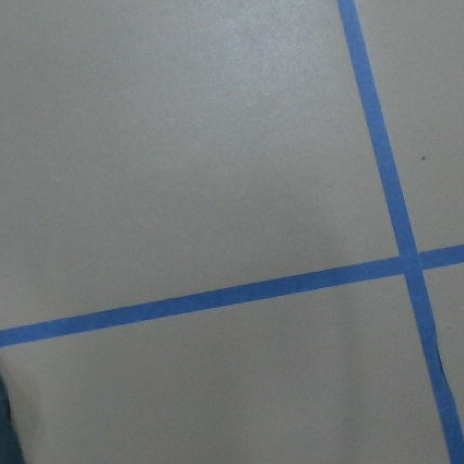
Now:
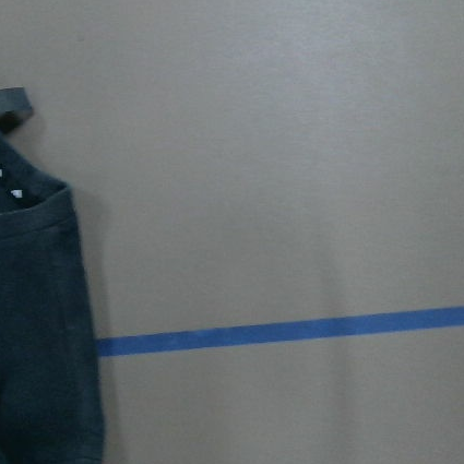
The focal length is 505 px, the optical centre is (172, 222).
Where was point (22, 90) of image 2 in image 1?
out of view
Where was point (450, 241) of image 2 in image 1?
[171, 239]
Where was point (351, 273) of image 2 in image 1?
[86, 275]
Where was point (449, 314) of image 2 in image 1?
[170, 305]
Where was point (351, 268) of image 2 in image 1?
[86, 270]
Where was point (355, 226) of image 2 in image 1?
[89, 232]
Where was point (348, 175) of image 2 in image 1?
[83, 186]
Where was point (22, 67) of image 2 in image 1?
out of view
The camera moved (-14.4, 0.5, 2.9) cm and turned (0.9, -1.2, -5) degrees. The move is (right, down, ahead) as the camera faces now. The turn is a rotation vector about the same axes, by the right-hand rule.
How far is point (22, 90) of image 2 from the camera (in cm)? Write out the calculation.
In image 1: out of view, so can't triangulate
Estimated depth ≈ 31.1 cm
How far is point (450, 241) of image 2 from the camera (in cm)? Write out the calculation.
In image 1: (171, 239)
Lens distortion: small
Without the rotation = (171, 239) rotated by (-0.9, 1.2, 5) degrees = (180, 247)
Parallax in x = 180 - 450 = -270 px
Pixels from centre = 180 - 172 = 8 px
Depth = (focal length · move right - pixels from centre · move ahead) / parallax = (505 · (-14.4) - 8 · 2.9) / (-270) = (-7272 - 23.2) / (-270) = -7295.2 / (-270) = 27.0 cm
